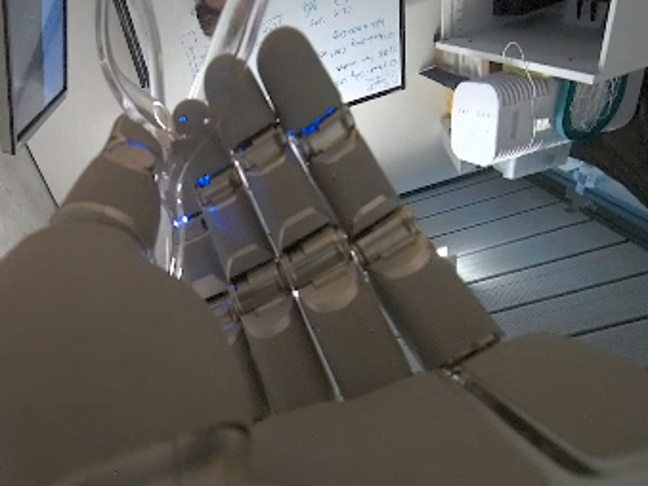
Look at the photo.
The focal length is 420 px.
- So how far away from us is the surface at 381,157 in this picture?
Options: 4.21 meters | 2.76 meters | 1.81 meters | 1.19 meters
- 2.76 meters
- Could you check which is nearer to the camera, the surface at 587,243 or the surface at 501,79?
Options: the surface at 501,79 | the surface at 587,243
- the surface at 501,79
- How far away from the viewer does the surface at 505,44 sit?
Options: 0.59 meters | 1.08 meters | 1.99 meters | 0.32 meters
- 1.99 meters
- Give the depth of the surface at 463,27 relative to the camera.
Options: 3.69 meters | 5.86 meters | 2.33 meters
- 2.33 meters
- Using depth, how far is the surface at 587,243 from the surface at 633,234?
Options: 0.08 meters | 0.32 meters | 0.65 meters | 0.16 meters
- 0.16 meters
- I'd like the distance from the camera to the surface at 543,16.
Options: 2.14 meters | 5.32 meters | 3.37 meters
- 2.14 meters
- Is the surface at 633,234 more distant from the camera than 3 meters?
Options: No | Yes
- No
